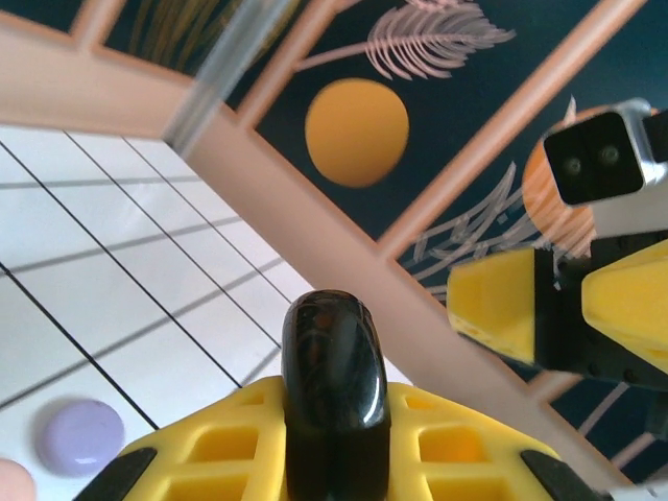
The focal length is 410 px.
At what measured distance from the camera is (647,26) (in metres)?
0.56

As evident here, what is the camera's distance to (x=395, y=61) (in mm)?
662

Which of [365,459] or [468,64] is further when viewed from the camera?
[468,64]

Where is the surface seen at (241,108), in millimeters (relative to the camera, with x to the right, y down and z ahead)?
(-165, -264, 750)

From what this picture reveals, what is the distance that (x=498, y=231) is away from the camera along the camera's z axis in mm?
666

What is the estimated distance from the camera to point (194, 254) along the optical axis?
1.736 ft

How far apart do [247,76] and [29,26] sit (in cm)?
34.9

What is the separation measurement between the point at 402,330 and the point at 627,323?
0.63 meters

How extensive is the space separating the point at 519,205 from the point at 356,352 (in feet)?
2.13

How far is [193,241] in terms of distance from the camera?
0.55 meters

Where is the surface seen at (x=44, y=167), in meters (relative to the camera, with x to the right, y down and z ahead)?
(-0.321, -0.095, 0.457)

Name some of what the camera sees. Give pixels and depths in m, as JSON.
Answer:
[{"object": "glossy black round charging case", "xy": [334, 364], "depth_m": 0.073}]

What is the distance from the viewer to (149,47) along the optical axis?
59.0 centimetres

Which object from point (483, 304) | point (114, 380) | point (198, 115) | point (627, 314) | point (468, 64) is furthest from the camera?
point (198, 115)

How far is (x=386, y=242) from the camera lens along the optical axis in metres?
0.72

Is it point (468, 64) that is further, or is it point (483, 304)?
point (468, 64)

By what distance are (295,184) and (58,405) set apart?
1.745 ft

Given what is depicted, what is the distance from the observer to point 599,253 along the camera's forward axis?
0.658 feet
